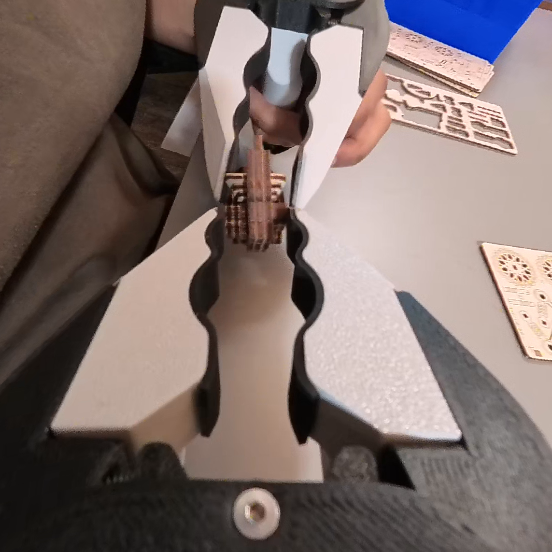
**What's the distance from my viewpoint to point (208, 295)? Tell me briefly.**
About 104 mm from the camera.

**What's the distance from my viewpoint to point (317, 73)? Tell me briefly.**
About 172 mm from the camera.

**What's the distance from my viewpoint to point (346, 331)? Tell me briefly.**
About 84 mm from the camera.

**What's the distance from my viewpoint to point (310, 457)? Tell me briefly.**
About 193 mm from the camera.

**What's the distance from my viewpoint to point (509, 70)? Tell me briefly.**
About 507 mm from the camera.

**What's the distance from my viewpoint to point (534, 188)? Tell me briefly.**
About 362 mm from the camera.

